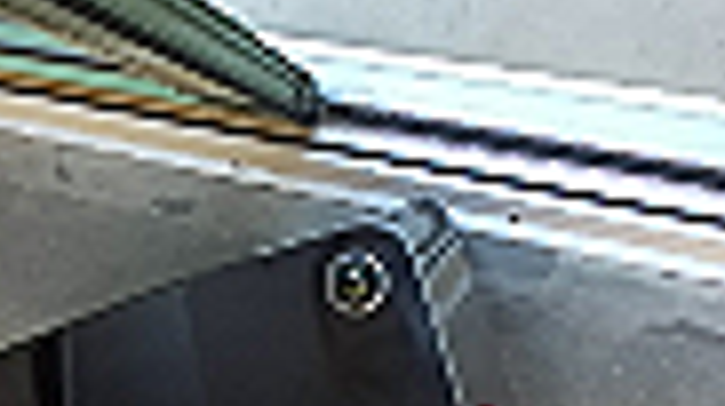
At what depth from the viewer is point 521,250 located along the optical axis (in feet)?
2.80

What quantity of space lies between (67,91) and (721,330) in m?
0.93

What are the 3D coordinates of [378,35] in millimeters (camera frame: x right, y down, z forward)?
(21, -212, 928)

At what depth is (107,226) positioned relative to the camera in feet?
3.44

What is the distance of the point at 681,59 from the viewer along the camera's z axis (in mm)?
819

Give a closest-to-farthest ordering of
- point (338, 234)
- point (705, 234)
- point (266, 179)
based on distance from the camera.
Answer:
point (338, 234) → point (705, 234) → point (266, 179)

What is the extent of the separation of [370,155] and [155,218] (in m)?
0.33

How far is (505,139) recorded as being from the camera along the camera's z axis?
2.866 ft

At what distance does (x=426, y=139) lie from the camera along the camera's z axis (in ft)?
2.96

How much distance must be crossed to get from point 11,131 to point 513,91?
749 mm

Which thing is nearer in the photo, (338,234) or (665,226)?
(338,234)

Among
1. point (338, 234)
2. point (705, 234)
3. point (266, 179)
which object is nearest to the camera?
point (338, 234)

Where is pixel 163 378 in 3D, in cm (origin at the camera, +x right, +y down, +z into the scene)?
(-19.0, 16.9, 69.2)

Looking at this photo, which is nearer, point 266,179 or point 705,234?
point 705,234

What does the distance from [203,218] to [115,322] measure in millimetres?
302

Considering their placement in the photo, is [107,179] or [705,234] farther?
[107,179]

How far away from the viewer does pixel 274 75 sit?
81.1 cm

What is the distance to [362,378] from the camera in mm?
614

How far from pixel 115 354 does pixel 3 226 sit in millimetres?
502

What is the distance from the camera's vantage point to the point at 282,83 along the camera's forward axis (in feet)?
2.74

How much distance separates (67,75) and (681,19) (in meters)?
0.82

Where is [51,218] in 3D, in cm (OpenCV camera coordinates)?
(-45.5, 2.5, 107.9)

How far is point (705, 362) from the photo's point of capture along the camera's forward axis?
0.77 metres
